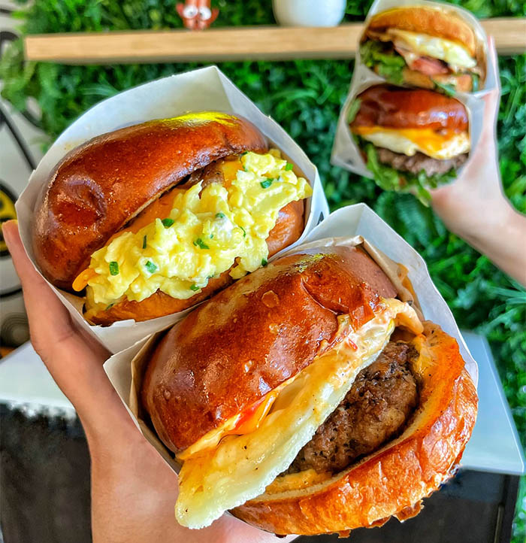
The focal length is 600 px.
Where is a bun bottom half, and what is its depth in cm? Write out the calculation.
Position in the image: (391, 461)
Edges: (276, 533), (473, 384)
Size in pixels = √((473 − 276)² + (533 − 384)²) = 247 px
Physical size ≈ 7.5 cm
Distance = focal length × physical size ÷ size in pixels = 600 × 7.5 ÷ 247 = 18.2 cm
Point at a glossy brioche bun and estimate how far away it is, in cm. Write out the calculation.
Position in the image: (254, 339)
Edges: (150, 414), (369, 258)
Size in pixels = √((369 − 150)² + (414 − 258)²) = 269 px
Physical size ≈ 8.4 cm
Distance = focal length × physical size ÷ size in pixels = 600 × 8.4 ÷ 269 = 18.7 cm
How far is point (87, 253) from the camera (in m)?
0.209
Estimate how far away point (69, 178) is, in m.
0.205
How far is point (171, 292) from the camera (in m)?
0.206
